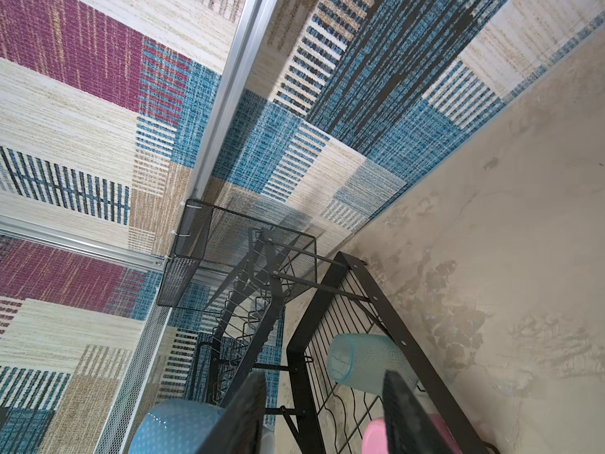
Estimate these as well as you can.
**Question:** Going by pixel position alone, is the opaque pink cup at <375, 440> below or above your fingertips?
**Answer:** below

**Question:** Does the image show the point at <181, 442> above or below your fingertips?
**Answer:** below

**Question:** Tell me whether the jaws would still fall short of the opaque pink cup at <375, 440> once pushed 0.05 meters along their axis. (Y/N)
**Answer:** Y

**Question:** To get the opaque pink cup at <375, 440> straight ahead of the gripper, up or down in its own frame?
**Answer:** down

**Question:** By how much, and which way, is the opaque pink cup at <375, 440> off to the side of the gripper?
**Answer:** right 0.056 meters

